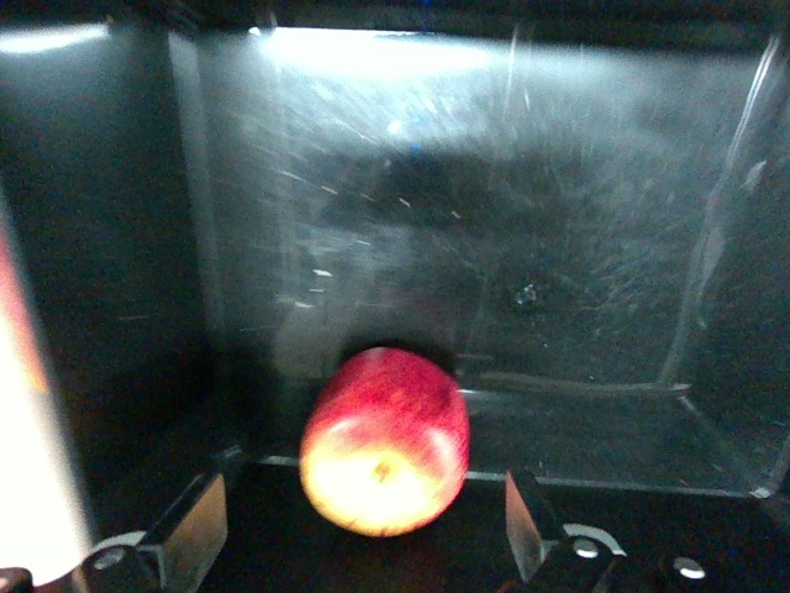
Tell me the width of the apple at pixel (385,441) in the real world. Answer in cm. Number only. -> 7.4
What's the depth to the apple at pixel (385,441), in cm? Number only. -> 20.0
